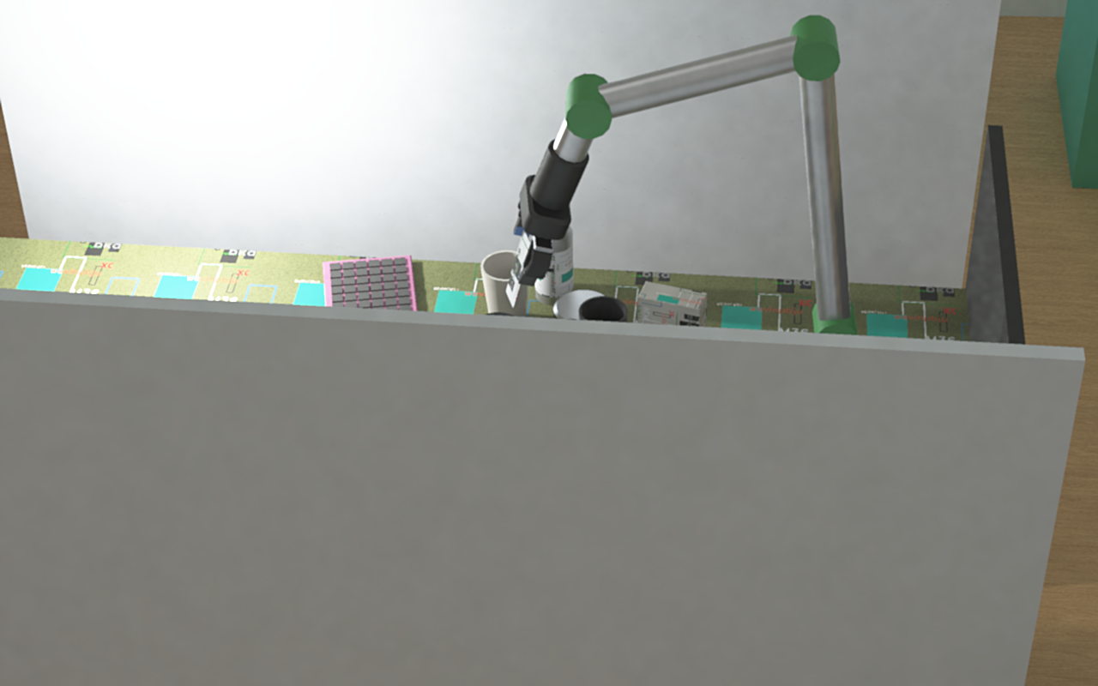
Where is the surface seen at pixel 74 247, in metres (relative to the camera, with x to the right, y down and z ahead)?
(-0.710, -0.143, 3.215)

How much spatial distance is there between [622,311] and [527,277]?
0.315 meters

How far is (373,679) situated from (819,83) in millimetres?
869

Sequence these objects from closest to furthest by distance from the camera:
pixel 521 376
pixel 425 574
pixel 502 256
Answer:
pixel 521 376 < pixel 425 574 < pixel 502 256

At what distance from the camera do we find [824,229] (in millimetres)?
2610

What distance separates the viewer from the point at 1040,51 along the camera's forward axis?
5236 mm

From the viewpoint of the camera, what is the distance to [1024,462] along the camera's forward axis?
221.6 centimetres

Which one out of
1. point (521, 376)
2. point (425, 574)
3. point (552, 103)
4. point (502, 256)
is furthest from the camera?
point (552, 103)

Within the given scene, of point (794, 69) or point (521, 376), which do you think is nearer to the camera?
point (521, 376)

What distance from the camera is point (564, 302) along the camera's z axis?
3040 millimetres

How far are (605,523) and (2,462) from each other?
26.30 inches

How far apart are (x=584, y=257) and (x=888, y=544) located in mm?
1199

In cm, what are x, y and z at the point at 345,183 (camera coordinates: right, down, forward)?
(-31.9, -25.1, 337.0)

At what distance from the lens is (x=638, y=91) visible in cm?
248.1

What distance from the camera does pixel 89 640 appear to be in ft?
8.344

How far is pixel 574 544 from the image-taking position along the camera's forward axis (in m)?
2.359

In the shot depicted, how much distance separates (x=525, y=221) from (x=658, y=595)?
494mm

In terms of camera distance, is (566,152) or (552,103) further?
(552,103)

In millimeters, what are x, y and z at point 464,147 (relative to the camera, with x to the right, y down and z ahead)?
(-130, -301, 3304)

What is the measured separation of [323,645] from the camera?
2.505m

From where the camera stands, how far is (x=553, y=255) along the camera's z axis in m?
3.033

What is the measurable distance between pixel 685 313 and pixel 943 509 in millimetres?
640

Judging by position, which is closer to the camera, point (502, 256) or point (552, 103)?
point (502, 256)
